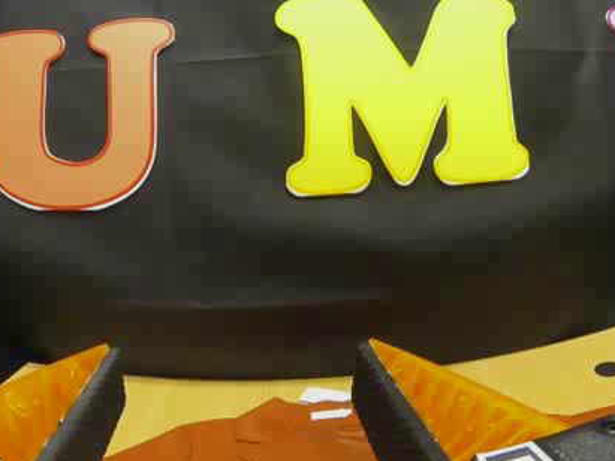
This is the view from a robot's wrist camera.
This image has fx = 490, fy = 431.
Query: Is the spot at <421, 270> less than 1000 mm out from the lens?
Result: yes
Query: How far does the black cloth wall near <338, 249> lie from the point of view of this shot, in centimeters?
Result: Around 65.3 cm.
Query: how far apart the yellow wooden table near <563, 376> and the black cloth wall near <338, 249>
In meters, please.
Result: Just about 0.416 m.
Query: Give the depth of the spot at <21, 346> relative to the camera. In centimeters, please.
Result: I'd say 69.4 cm.
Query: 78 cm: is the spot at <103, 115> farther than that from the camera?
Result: no
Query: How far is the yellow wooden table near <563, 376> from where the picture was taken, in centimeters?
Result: About 62.0 cm.
